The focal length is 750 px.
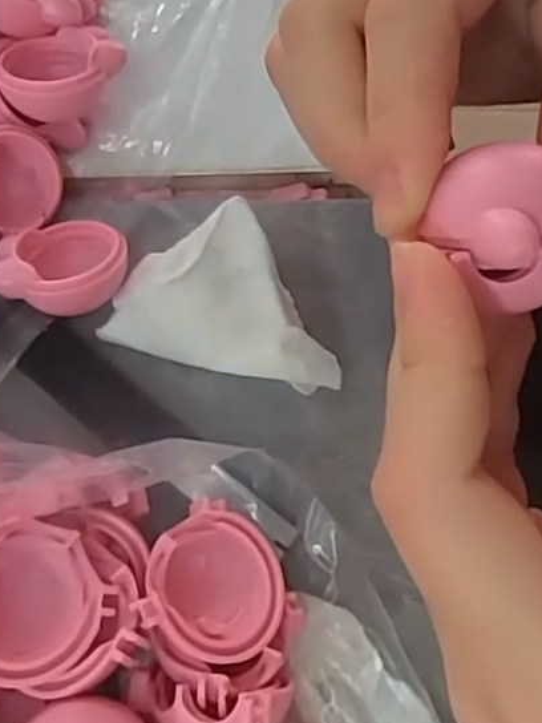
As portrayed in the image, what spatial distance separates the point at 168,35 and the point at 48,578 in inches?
6.38

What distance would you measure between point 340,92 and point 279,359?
0.068 metres

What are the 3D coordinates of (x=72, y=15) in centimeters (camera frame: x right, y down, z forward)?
(-5.3, -9.2, 18.7)

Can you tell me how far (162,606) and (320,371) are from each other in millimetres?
70

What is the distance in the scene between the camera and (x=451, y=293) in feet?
0.402

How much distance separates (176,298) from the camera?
18.9 cm

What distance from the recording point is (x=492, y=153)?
13.3cm

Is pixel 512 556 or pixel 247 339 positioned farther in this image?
pixel 247 339

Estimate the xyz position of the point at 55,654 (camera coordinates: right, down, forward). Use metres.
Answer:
(-0.041, 0.055, 0.145)

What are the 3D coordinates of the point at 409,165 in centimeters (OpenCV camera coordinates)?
(2.4, -3.5, 13.1)

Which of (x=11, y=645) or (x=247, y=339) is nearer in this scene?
(x=11, y=645)

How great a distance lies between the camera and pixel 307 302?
202 mm

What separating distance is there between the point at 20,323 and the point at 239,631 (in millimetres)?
90

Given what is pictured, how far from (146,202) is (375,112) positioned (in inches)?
3.62

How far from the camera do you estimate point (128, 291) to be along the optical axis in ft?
0.625

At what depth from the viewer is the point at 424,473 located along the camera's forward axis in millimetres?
115

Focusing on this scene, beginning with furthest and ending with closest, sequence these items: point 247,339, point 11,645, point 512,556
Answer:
1. point 247,339
2. point 11,645
3. point 512,556

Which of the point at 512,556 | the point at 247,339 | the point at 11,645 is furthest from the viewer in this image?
the point at 247,339

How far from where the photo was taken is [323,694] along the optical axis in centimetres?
16.8

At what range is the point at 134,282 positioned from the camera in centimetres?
19.1

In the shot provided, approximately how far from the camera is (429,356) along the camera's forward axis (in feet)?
0.396

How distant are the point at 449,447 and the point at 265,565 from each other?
6.5 cm
